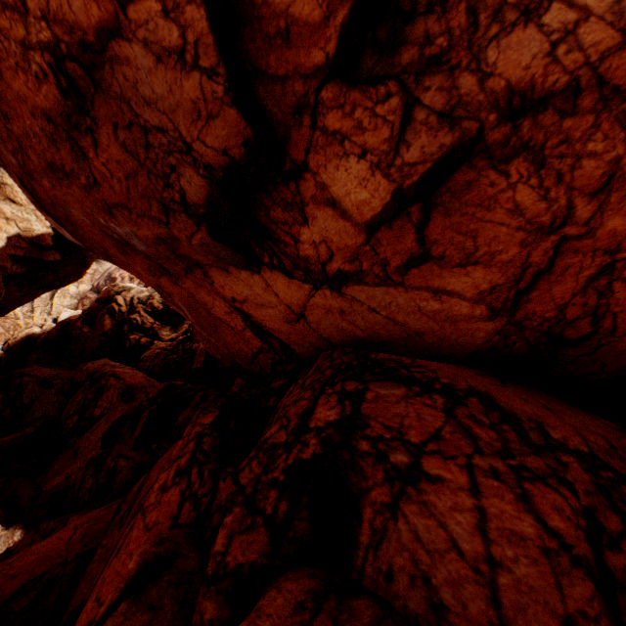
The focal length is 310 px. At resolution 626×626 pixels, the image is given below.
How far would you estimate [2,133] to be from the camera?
7.45 meters

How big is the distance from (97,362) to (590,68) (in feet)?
130

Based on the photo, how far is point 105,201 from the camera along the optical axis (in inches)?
298

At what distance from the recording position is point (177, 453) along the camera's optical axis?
6.32 m

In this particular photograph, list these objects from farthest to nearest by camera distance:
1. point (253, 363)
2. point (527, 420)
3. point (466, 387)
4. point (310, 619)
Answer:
point (253, 363), point (466, 387), point (527, 420), point (310, 619)

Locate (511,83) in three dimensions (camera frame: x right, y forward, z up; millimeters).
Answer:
(2434, 3846, 2818)

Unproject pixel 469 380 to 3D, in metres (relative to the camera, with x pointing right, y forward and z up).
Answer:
(2.43, 4.87, -1.06)

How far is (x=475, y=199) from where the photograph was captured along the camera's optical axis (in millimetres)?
4762

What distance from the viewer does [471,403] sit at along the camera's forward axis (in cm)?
450

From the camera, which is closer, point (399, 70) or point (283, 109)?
point (399, 70)

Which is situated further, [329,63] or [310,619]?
[329,63]

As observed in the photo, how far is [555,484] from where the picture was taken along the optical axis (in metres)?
3.37

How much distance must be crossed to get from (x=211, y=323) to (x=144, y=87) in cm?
696

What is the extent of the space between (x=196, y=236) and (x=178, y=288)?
11.3 feet

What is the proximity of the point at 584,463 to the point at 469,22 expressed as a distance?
536 centimetres

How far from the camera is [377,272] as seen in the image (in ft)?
20.4

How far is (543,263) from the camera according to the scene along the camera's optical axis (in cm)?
489

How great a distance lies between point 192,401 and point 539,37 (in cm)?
2101

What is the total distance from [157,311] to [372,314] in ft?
124

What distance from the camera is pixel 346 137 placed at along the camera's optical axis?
479 cm

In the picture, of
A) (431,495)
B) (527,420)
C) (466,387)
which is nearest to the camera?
(431,495)

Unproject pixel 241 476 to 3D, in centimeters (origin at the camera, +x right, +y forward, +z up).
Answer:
(-103, 447, -234)

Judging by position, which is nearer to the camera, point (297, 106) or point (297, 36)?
point (297, 36)
